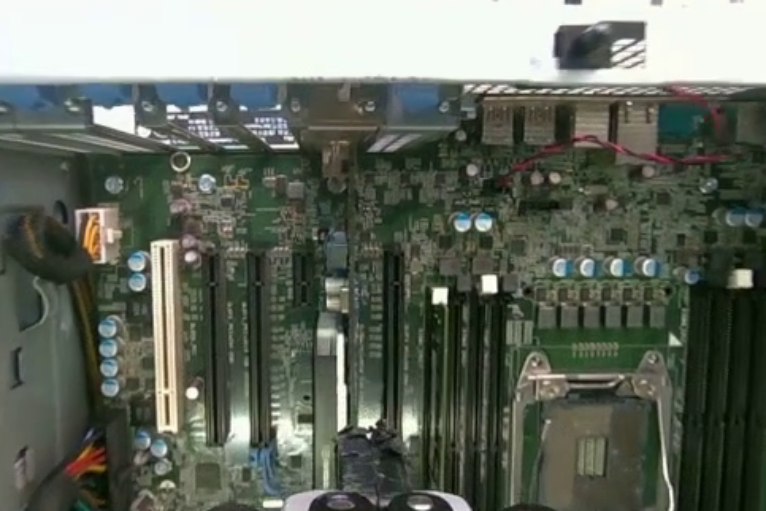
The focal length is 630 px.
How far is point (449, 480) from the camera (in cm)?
29.4
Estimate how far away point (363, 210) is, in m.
0.283
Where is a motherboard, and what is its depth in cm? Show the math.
Location: (474, 297)
Opposite edges: (101, 316), (740, 323)
Size in the image = √((740 − 101)² + (323 − 316)²) = 639 px
Actual size ≈ 29.6 cm
Distance from the camera = focal length × actual size / size in the image = 630 × 29.6 / 639 = 29.2 cm
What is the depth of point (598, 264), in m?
0.286
